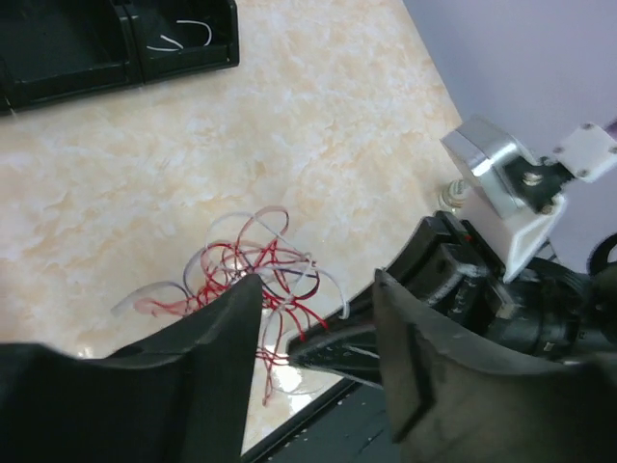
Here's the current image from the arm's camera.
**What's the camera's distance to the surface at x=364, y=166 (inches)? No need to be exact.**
22 in.

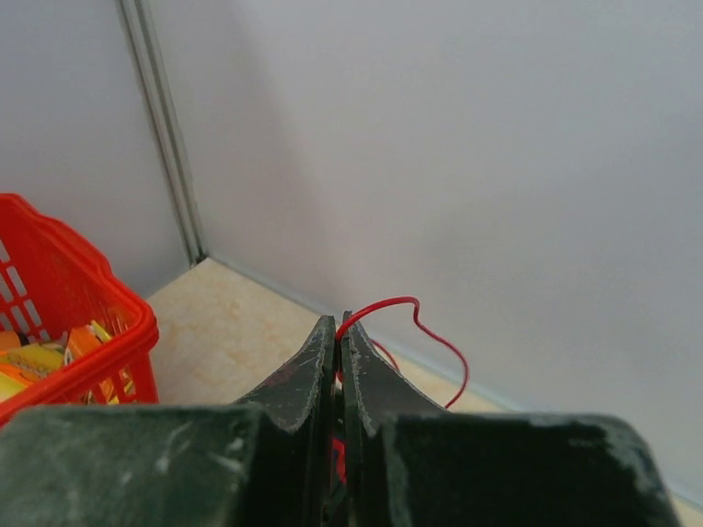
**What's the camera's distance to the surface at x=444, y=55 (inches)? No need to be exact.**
15 in.

